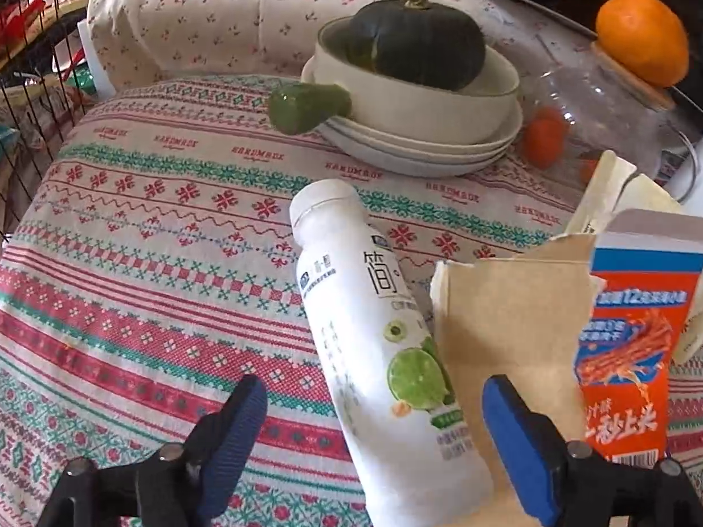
Give the depth of the patterned cloth located at x=143, y=288 relative to the camera. Answer in mm.
163 mm
What width must the gripper clear to close on the white drink bottle located at x=421, y=470, in mm?
44 mm
How far from the camera would you say the white pot located at x=469, y=115 is, in mm?
183 mm
Could you estimate how far the white drink bottle located at x=421, y=470 is from the camera, in mm?
107 mm
